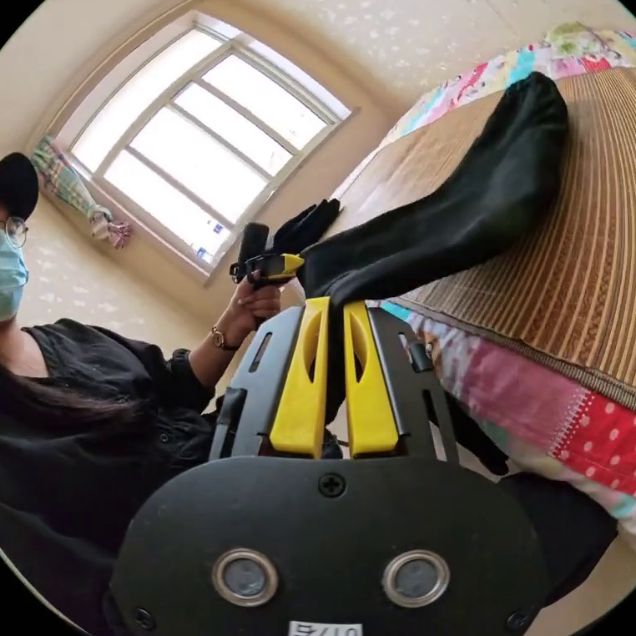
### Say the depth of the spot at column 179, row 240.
1.56 metres.

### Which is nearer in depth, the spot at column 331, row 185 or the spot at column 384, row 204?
The spot at column 384, row 204.

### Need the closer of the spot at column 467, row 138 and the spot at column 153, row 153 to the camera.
The spot at column 467, row 138.

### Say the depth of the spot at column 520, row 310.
0.17 metres.

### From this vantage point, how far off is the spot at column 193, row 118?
1.31 metres.

